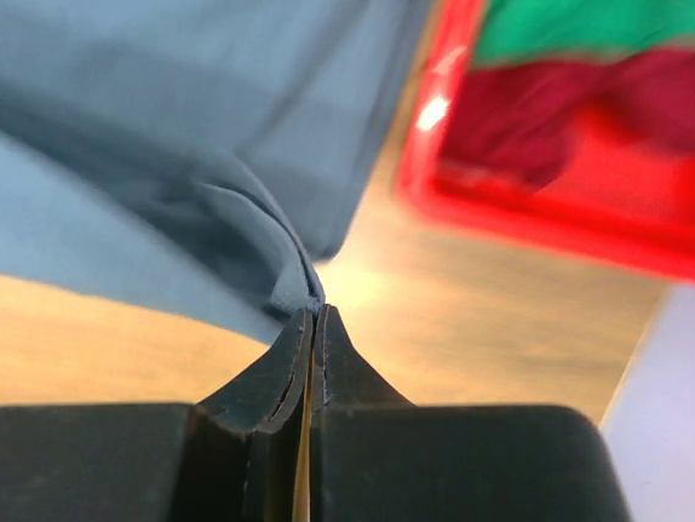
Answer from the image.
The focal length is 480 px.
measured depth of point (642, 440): 40 centimeters
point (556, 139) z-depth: 29 centimeters
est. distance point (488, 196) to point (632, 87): 10 centimeters
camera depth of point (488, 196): 29 centimeters
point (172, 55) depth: 28 centimeters
